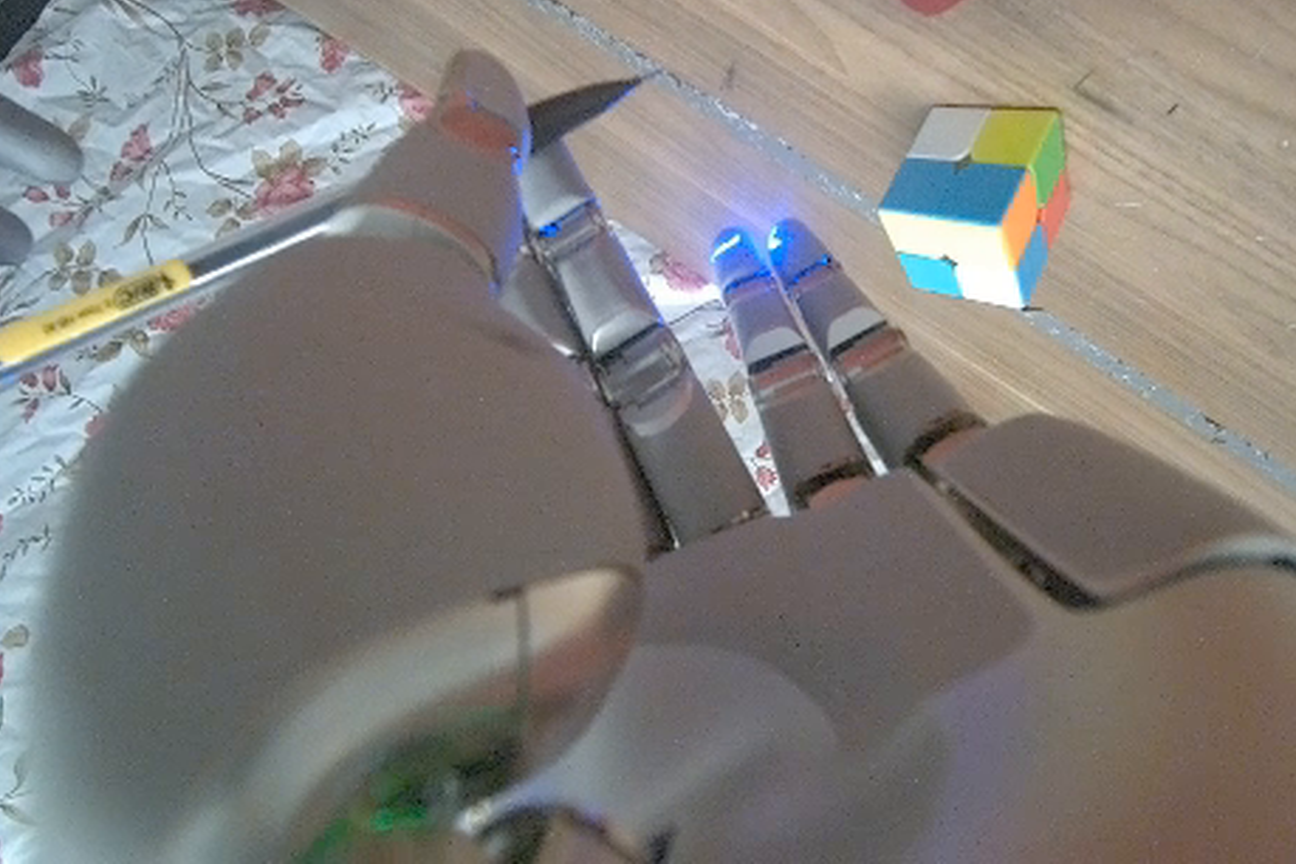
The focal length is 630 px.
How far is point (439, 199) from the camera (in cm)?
8.6
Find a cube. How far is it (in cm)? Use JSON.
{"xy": [978, 204], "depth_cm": 22.3}
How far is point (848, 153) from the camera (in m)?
0.312
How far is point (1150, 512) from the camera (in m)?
0.064
